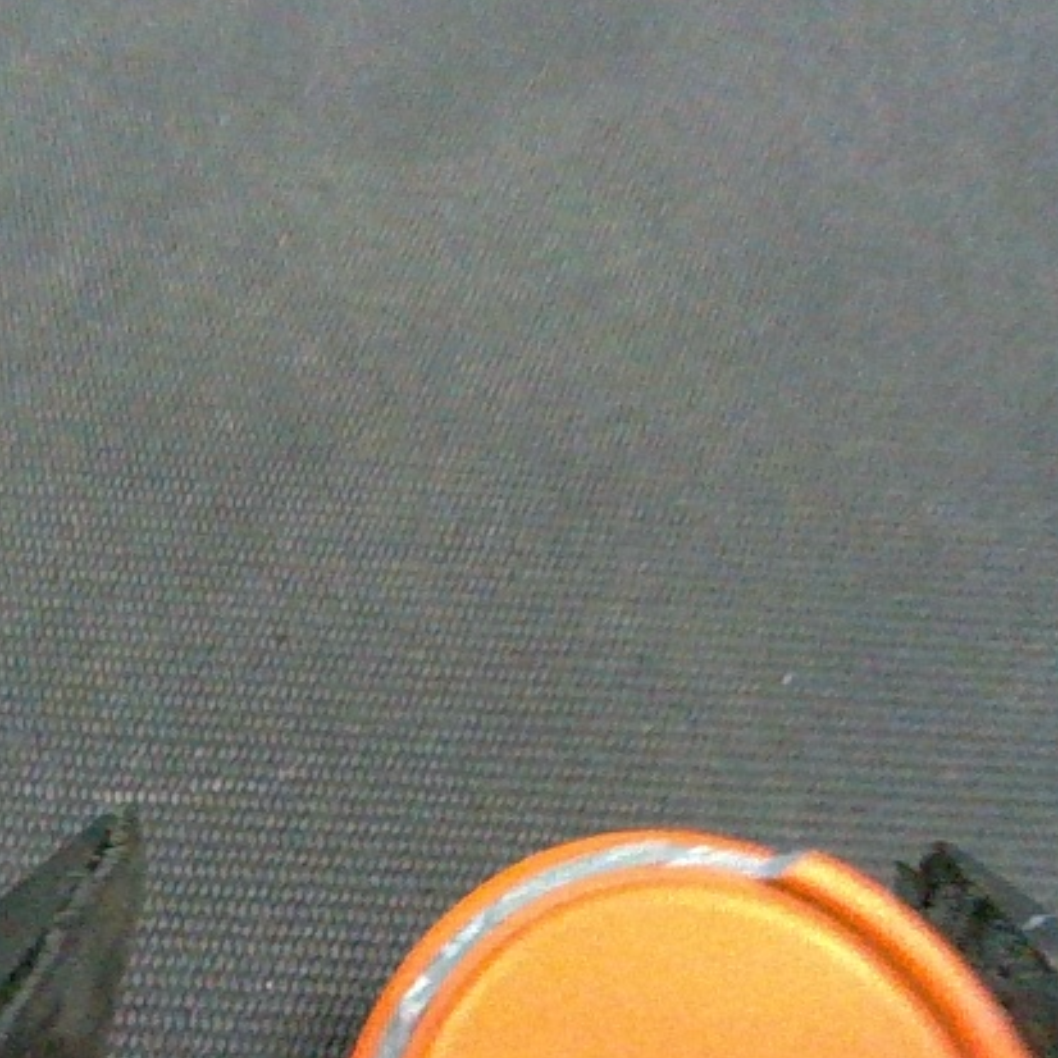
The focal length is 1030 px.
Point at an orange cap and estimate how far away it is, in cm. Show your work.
Location: (659, 990)
Edge pixels: (385, 990), (982, 990)
Span in the image = 982 - 385 = 597 px
Actual span ~ 4.2 cm
Depth = focal length * actual span / span in the image = 1030 * 4.2 / 597 = 7.2 cm
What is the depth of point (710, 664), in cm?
16.4
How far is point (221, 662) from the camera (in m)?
0.163
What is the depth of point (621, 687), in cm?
16.2
